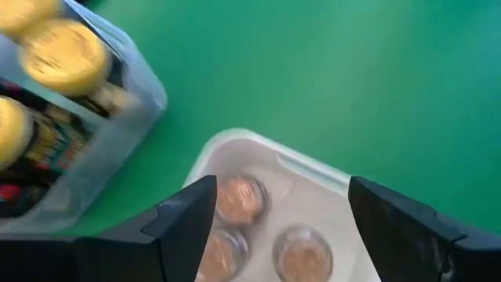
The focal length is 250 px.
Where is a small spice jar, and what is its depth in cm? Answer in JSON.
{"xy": [240, 204], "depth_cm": 20.3}
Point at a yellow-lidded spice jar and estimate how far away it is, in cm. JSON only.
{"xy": [23, 12], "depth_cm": 17.0}
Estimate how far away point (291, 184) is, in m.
0.23
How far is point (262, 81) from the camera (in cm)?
26.2
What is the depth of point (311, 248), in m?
0.19
